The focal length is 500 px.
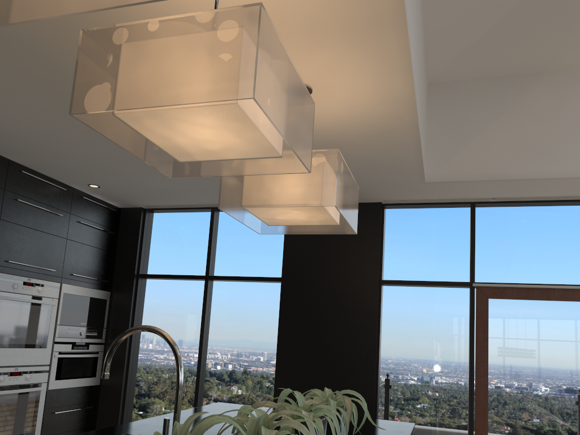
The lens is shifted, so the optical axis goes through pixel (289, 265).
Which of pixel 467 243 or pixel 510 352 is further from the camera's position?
pixel 467 243

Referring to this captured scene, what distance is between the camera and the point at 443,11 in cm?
316

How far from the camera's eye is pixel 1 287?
3.83m

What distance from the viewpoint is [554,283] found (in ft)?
13.2

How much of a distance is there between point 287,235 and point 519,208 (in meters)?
2.01

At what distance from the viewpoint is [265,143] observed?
5.12ft

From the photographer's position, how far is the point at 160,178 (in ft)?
13.6

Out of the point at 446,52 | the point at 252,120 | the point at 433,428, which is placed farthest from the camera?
the point at 433,428

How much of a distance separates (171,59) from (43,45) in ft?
4.51

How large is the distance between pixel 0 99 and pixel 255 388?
302 cm

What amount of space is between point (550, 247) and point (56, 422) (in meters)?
4.46

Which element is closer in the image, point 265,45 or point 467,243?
point 265,45

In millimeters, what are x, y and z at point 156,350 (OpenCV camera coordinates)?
(-1323, 848, 4960)

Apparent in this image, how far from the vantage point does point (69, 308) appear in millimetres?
4536

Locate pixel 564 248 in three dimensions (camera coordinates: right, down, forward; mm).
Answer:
(2213, -137, 4033)

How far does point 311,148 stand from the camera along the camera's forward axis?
5.65ft

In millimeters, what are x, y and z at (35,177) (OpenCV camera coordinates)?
(-2105, -726, 4133)

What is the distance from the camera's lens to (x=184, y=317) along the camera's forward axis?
4.93 meters

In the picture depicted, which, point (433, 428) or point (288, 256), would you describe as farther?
point (288, 256)

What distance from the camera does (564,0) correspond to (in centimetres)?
319

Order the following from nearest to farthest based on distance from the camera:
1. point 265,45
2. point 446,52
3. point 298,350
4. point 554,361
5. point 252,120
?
point 265,45 → point 252,120 → point 446,52 → point 554,361 → point 298,350

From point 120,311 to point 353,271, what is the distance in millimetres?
2388

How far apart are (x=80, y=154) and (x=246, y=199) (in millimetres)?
2071
